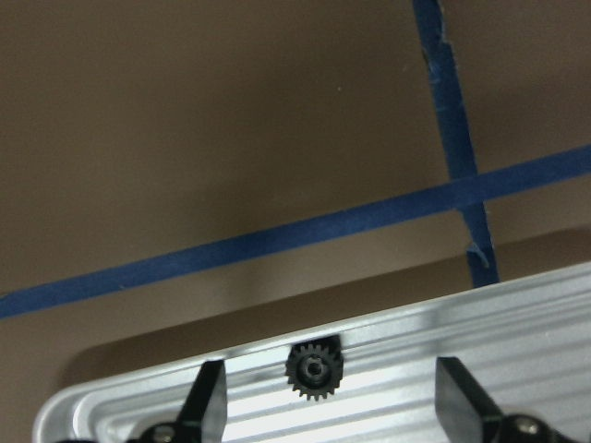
Your fingertips get to the ribbed metal tray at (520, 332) if you move the hand 7.2 cm to the right, 1.6 cm up and 0.2 cm forward.
Lining my fingers up with the gear takes a sideways move of 0.5 cm to the left.
Relative to the camera, the gear sits at a depth of 15.8 cm.
